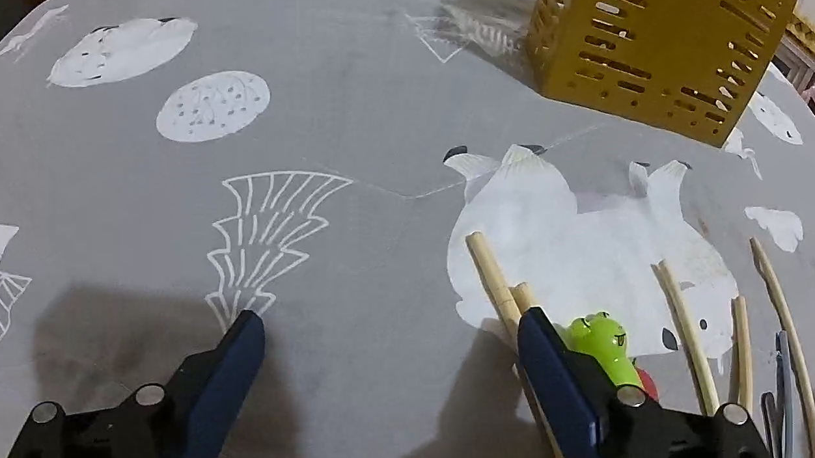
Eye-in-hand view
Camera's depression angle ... 54 degrees
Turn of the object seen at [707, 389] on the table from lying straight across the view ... 80 degrees
